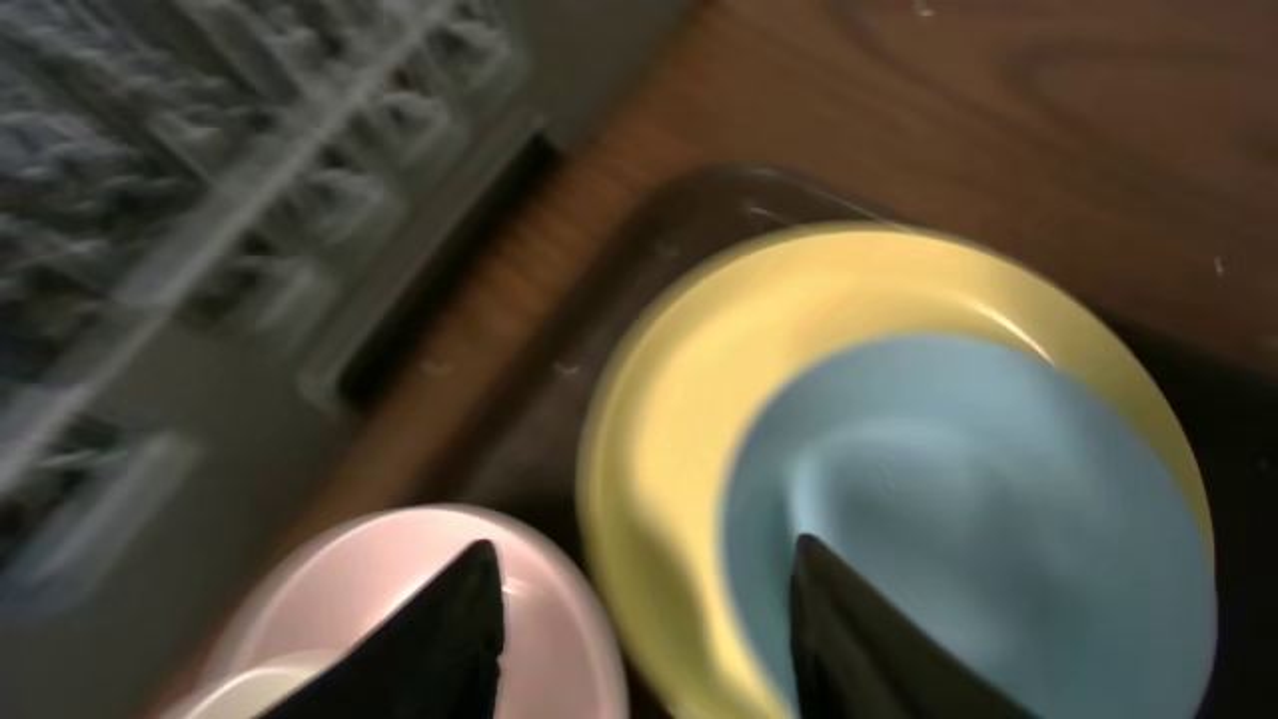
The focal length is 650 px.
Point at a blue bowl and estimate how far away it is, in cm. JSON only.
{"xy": [939, 456], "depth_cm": 22.0}
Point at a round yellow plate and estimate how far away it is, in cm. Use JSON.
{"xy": [819, 288], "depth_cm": 24.8}
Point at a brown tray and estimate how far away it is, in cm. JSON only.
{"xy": [508, 468], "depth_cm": 25.1}
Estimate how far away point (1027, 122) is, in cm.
28.0
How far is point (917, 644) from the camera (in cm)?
6.3
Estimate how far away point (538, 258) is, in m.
0.29
